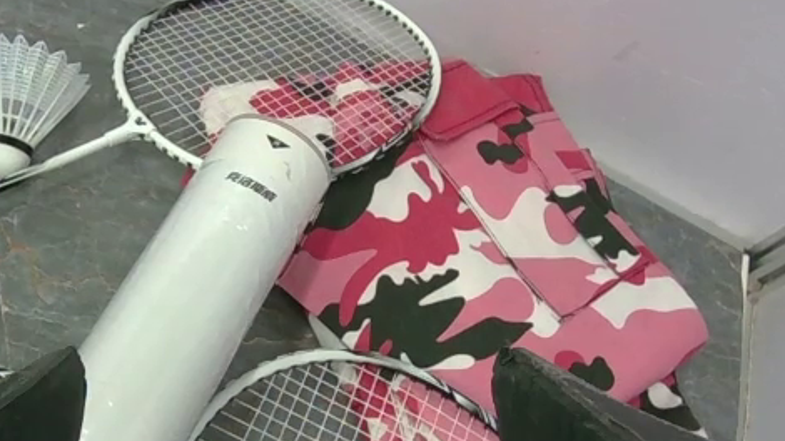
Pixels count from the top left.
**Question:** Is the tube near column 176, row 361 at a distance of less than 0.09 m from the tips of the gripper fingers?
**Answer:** no

